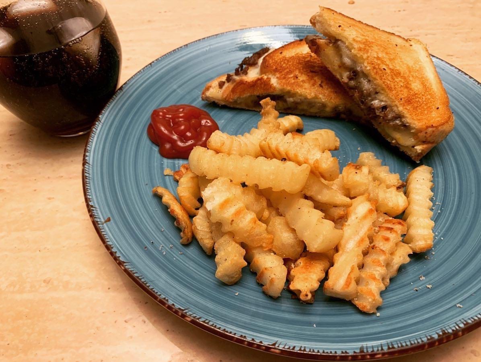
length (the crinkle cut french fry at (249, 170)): 6.5 cm
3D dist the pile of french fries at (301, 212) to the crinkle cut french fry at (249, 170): 3.6 cm
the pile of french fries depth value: 32.3 cm
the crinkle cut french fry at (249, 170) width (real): 1.4 cm
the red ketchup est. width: 4.7 cm
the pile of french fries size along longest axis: 15.3 cm
